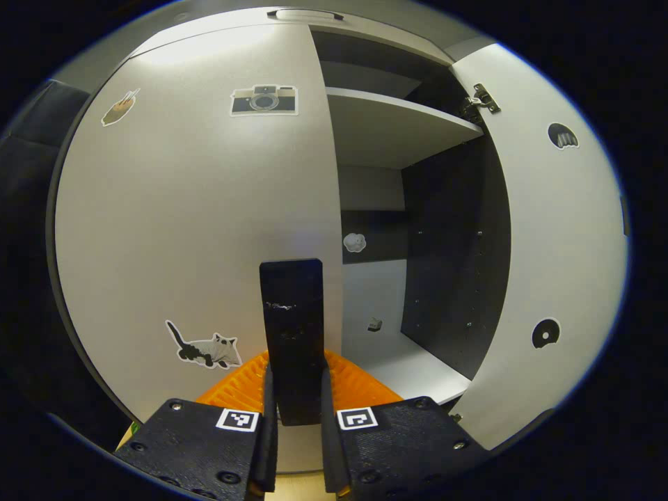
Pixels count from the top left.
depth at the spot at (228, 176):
120 mm
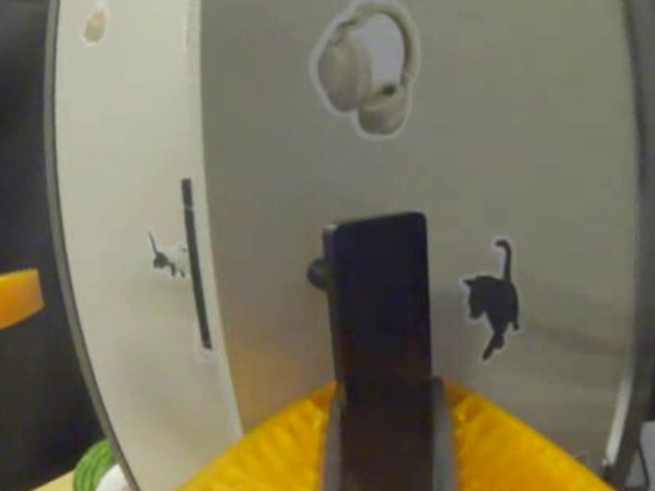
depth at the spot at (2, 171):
732 mm
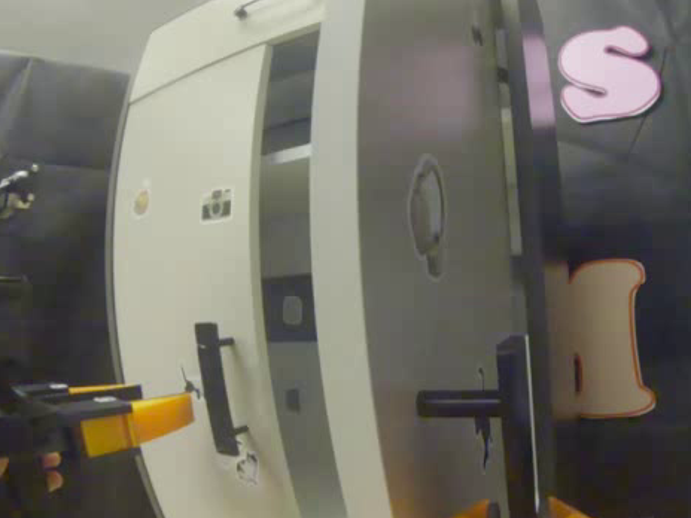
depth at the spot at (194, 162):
411 mm
